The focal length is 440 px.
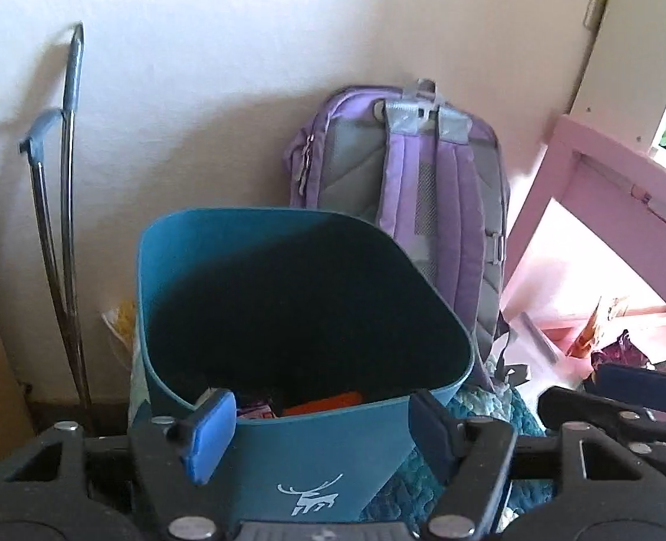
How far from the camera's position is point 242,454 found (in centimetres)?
22.3

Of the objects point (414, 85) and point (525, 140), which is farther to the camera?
point (525, 140)

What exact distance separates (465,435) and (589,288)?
122.7 cm

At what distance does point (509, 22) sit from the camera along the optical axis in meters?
0.590

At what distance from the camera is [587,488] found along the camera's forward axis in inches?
2.42

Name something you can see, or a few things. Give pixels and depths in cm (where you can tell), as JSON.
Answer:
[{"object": "pinkish wrapper", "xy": [256, 410]}, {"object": "pink desk", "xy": [650, 217], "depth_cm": 55.4}, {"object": "white deer logo", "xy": [311, 496], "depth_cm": 29.0}]

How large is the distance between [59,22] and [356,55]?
41.0 centimetres

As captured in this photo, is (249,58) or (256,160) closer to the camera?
(249,58)

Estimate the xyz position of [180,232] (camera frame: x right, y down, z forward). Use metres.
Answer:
(-0.131, -0.033, 0.363)

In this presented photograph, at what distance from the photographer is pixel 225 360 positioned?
477mm

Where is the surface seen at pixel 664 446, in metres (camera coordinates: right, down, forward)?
(0.101, 0.052, 0.097)

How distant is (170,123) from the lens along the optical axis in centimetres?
55.2

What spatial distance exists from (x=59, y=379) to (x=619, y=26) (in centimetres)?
126.1

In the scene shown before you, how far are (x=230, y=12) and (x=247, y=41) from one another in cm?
4.7

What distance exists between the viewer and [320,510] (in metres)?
0.322

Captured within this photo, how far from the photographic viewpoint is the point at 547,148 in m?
0.726

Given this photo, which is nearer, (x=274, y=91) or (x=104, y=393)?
(x=274, y=91)

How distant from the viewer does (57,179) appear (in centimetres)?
50.3
